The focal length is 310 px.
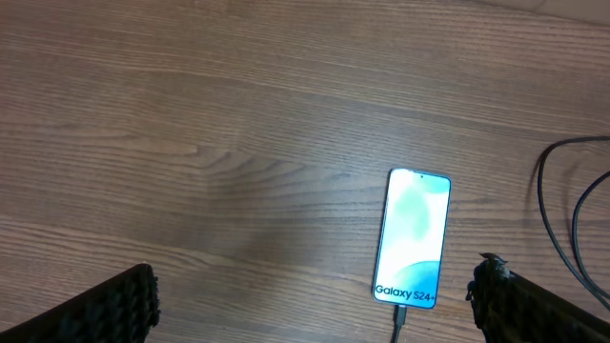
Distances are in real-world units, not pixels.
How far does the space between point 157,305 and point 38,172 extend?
389 mm

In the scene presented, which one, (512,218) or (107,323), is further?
(512,218)

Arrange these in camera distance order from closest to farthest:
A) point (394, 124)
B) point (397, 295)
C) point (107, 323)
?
point (107, 323), point (397, 295), point (394, 124)

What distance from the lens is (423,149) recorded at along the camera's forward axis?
385 mm

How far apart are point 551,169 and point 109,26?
58.6cm

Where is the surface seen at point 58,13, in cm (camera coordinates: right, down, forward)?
(-30.9, -19.8, 38.3)

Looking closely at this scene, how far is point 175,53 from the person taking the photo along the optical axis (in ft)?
1.259

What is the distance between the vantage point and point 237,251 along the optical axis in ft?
1.198

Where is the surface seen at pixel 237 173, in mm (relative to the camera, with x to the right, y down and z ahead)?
(-82, 2, 373)

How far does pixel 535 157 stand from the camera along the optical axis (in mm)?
389

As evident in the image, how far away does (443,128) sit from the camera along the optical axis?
38.8cm

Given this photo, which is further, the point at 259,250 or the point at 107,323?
the point at 259,250

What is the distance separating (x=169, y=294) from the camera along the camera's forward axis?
1.173 feet

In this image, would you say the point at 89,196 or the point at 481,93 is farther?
the point at 481,93

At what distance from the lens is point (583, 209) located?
15.19 inches

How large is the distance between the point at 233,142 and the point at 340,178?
13.7 centimetres

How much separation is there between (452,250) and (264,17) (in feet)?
1.221

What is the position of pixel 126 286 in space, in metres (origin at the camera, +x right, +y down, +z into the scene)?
(-0.046, 0.029, 0.079)

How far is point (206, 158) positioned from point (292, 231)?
13.5 cm

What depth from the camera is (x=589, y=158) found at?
392mm

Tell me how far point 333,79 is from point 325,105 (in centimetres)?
3.5

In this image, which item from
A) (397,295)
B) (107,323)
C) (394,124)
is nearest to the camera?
(107,323)

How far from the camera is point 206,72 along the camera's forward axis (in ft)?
1.257
